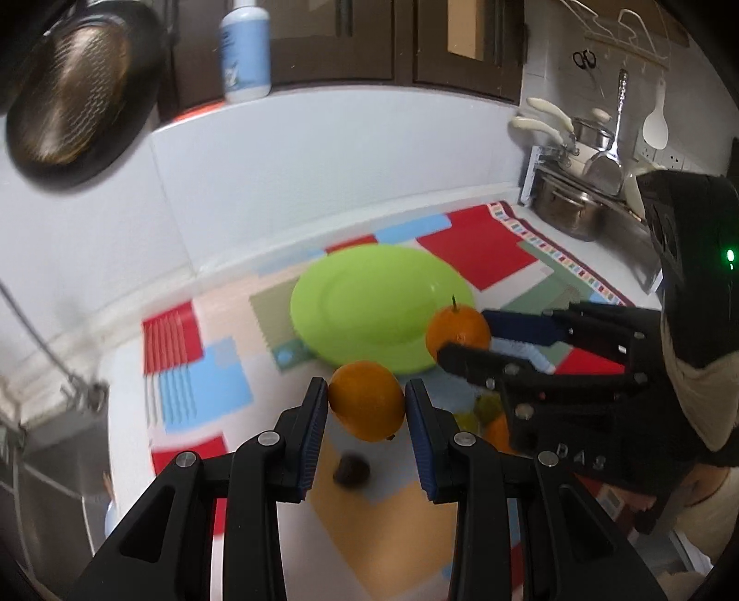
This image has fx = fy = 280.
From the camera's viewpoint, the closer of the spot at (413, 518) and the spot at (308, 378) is the spot at (413, 518).
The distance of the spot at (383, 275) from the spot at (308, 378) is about 0.177 metres.
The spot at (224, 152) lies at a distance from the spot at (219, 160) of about 0.011 metres.
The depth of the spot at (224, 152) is 0.264 metres.
